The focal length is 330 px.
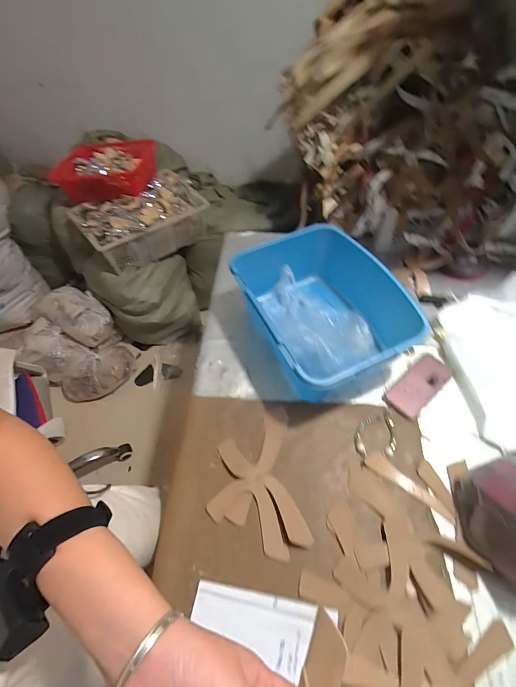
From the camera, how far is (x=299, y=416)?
26.28 inches

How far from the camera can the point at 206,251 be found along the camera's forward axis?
58.67 inches

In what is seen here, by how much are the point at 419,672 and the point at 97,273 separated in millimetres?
1486

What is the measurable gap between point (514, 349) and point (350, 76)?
840mm

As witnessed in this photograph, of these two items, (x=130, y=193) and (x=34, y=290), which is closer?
(x=130, y=193)

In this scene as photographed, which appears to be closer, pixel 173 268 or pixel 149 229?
pixel 149 229

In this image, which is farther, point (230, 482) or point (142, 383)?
point (142, 383)

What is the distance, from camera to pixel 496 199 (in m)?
0.81

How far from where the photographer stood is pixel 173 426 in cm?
137.8

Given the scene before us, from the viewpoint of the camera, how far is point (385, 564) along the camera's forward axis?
52.1 centimetres

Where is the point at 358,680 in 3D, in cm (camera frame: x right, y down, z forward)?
(13.7, 46.0, 45.5)

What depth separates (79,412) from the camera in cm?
146.7

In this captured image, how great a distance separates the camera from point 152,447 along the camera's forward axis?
4.406 ft

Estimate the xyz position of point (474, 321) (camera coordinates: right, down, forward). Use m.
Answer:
(0.483, -0.049, 0.743)

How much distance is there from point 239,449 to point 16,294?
1.56 metres

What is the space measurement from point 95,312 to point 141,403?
0.44m

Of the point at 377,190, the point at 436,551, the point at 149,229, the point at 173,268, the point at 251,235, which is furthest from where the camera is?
the point at 173,268

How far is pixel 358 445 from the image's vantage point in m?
0.63

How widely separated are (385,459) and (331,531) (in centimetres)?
16.1

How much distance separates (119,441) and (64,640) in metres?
1.07

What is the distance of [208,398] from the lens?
698 mm

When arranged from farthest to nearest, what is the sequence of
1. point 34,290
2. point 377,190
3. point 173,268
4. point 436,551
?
point 34,290 > point 173,268 > point 377,190 > point 436,551

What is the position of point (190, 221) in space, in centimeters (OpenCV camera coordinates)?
(-27.2, -49.6, 135.2)
